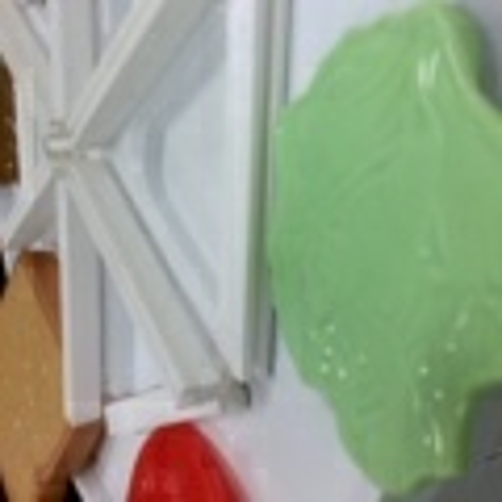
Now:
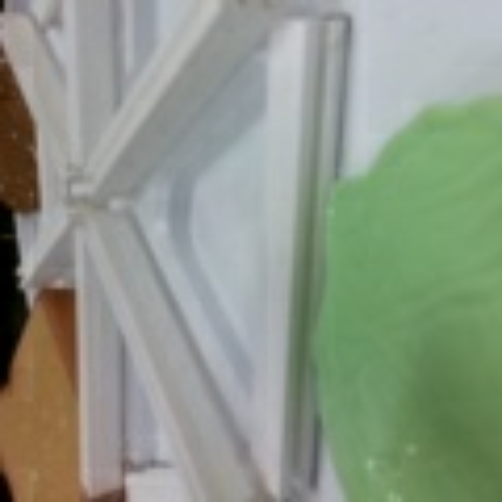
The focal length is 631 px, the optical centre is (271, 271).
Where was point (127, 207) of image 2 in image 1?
[105, 156]
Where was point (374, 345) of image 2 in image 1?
[312, 227]
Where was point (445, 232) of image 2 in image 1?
[359, 120]
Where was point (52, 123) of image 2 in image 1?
[34, 86]
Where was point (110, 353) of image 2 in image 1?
[91, 293]
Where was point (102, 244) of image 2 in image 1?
[84, 186]
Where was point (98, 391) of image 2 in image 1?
[80, 327]
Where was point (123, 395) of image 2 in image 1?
[103, 332]
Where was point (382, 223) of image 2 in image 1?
[317, 127]
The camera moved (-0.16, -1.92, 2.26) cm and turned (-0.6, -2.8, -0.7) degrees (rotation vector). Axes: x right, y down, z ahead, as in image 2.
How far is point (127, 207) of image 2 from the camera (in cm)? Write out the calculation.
Match in image 1: (105, 156)
Lens distortion: small
Without the rotation = (105, 156) rotated by (0.6, 2.8, 0.7) degrees = (139, 149)
Shift in y = 149 - 207 = -58 px
Pixels from centre = 149 - 271 = -122 px
Depth = (focal length · move down - pixels from centre · move ahead) / shift = (631 · (-1.92) - (-122) · 2.26) / (-58) = (-1211.52 - (-275.72)) / (-58) = -935.8 / (-58) = 16.1 cm
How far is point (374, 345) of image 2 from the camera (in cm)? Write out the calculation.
Match in image 1: (312, 227)
Lens distortion: small
Without the rotation = (312, 227) rotated by (0.6, 2.8, 0.7) degrees = (344, 221)
Shift in y = 221 - 345 = -124 px
Pixels from centre = 221 - 271 = -50 px
Depth = (focal length · move down - pixels from centre · move ahead) / shift = (631 · (-1.92) - (-50) · 2.26) / (-124) = (-1211.52 - (-113)) / (-124) = -1098.52 / (-124) = 8.9 cm
